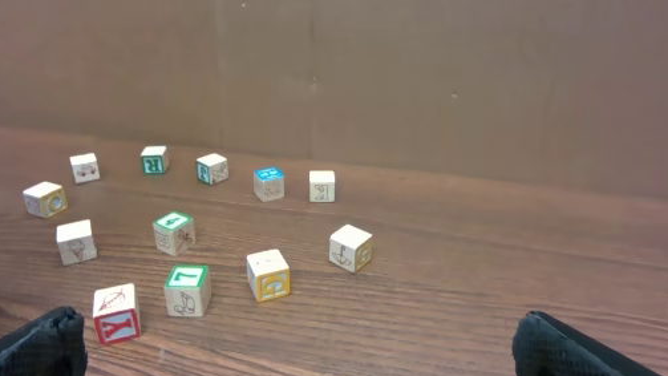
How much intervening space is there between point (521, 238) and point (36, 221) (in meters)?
0.541

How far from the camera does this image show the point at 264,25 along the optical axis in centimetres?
58.0

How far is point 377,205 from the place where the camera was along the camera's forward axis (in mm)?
533

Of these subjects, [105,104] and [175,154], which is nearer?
[175,154]

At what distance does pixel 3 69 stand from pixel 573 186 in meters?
0.961

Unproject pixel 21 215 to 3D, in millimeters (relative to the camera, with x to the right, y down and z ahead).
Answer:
(-366, 33, 482)

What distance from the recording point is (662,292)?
40.4 centimetres

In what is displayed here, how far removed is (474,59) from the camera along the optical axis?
54.2cm

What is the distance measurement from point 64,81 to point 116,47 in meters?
0.143

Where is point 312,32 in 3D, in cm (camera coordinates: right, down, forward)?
(-2.9, -20.8, 56.9)

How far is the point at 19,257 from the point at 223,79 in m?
0.351

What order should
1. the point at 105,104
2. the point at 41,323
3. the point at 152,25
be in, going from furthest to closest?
the point at 105,104 > the point at 152,25 > the point at 41,323

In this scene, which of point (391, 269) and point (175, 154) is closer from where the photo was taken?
point (391, 269)

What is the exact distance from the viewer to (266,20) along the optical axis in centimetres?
57.6

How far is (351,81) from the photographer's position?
0.587m

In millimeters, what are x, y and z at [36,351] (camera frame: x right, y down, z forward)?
(-53, 29, 74)

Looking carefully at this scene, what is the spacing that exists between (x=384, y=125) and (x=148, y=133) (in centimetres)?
40.0

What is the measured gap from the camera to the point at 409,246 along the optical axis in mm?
456

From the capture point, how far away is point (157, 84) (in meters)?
0.664

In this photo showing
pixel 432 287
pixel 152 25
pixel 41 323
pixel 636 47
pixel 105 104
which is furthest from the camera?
pixel 105 104

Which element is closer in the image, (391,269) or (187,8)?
(391,269)

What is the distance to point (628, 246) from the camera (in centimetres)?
47.1

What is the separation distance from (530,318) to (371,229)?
389 mm
